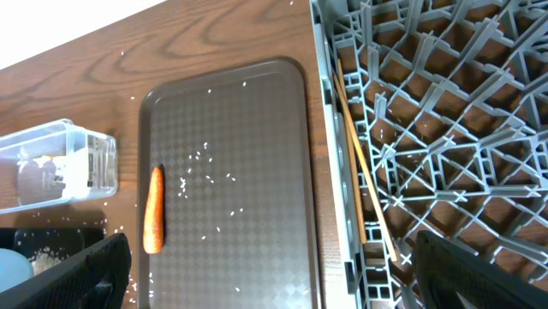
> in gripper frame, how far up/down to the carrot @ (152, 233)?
22.7 cm down
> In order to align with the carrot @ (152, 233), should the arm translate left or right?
left
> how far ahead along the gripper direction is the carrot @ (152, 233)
approximately 27.4 cm
